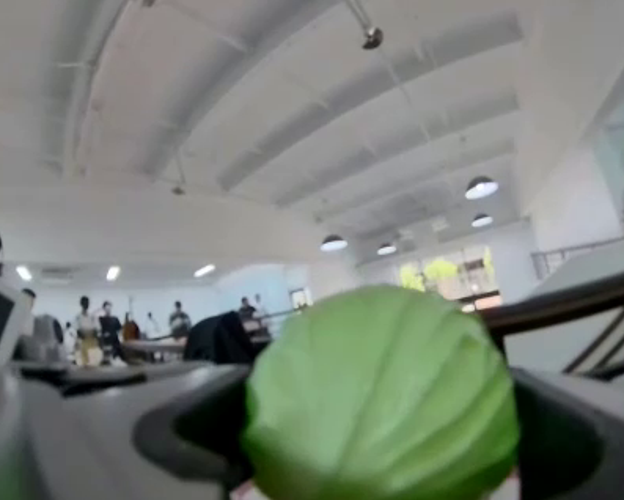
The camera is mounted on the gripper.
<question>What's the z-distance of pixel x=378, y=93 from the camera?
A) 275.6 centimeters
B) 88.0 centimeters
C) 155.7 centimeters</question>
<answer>A</answer>
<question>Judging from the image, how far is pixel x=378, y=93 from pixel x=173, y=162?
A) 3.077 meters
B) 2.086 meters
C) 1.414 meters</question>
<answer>A</answer>
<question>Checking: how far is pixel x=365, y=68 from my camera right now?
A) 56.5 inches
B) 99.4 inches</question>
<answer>B</answer>
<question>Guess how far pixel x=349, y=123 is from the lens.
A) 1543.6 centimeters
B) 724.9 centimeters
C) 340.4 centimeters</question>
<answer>C</answer>
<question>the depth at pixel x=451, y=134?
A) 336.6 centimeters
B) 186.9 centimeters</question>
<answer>A</answer>
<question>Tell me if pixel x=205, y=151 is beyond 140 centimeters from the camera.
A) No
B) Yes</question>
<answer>B</answer>
